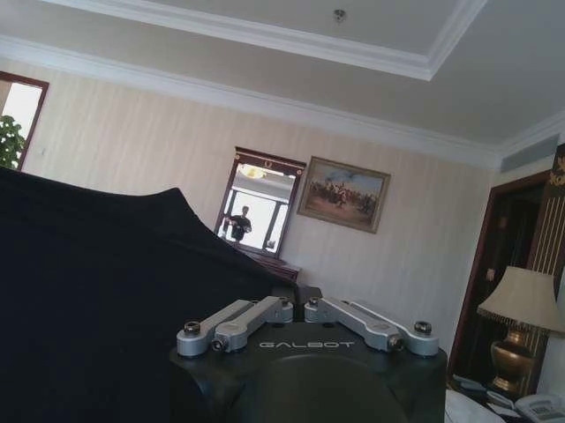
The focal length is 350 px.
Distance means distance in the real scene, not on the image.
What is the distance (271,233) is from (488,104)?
2114 millimetres

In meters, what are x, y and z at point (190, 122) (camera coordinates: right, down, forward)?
(-0.927, -0.970, 3.626)

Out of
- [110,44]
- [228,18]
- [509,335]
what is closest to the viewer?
[509,335]

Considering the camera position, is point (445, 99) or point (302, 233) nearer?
point (445, 99)

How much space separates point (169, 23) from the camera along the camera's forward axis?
2.655 m

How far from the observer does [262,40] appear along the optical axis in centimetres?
258.2

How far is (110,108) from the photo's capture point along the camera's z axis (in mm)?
3724

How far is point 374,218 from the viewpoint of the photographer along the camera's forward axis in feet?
10.978

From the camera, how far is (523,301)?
1866mm

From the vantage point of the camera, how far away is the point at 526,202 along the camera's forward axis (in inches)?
116.25

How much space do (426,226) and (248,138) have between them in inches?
77.22

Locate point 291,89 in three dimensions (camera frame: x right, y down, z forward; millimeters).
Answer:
(124, -1168, 3222)

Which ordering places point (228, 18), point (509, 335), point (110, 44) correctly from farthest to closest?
1. point (110, 44)
2. point (228, 18)
3. point (509, 335)

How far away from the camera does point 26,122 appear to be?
13.022 feet

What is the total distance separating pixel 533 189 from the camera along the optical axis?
262.7cm

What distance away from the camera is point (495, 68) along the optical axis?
84.41 inches

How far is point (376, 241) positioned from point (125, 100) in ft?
9.918

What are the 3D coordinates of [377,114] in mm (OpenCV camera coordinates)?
(936, -949, 3261)

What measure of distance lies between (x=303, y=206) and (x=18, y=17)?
326.1 centimetres

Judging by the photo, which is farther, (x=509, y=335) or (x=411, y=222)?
(x=411, y=222)

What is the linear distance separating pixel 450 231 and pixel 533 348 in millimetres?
1349

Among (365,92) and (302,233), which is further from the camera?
(302,233)

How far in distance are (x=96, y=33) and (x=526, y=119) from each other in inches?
147.11
